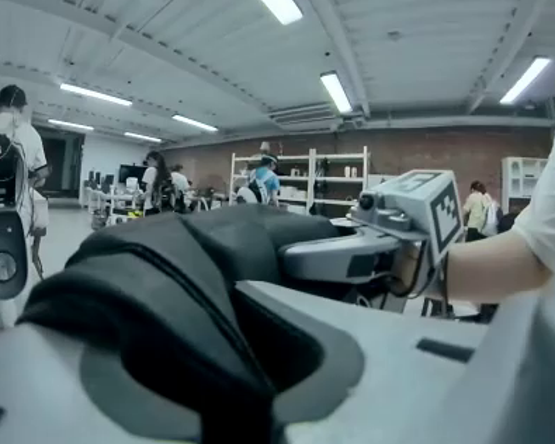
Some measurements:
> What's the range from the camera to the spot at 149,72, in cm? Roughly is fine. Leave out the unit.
223
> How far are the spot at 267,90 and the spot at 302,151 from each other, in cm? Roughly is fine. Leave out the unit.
150
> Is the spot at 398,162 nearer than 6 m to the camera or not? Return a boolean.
true
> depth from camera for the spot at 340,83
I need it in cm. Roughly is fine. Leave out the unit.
232
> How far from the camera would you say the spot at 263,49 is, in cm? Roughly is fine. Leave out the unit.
208
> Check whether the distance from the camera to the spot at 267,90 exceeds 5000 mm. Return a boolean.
false
